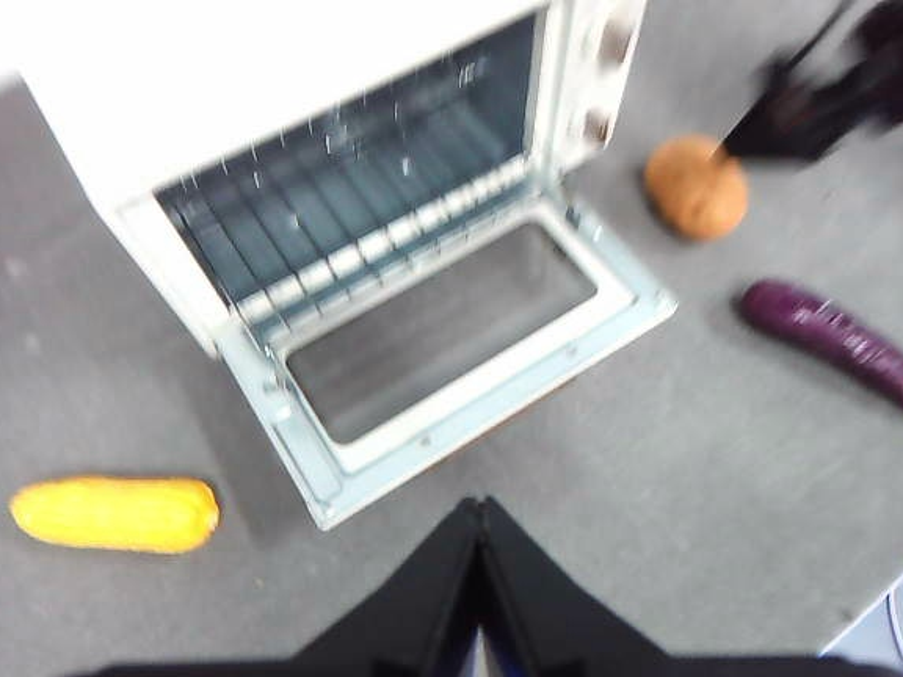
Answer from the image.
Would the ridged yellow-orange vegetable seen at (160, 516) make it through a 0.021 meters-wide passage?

no

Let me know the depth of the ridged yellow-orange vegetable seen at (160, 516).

45.9 centimeters

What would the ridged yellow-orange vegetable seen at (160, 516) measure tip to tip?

13.7 centimeters

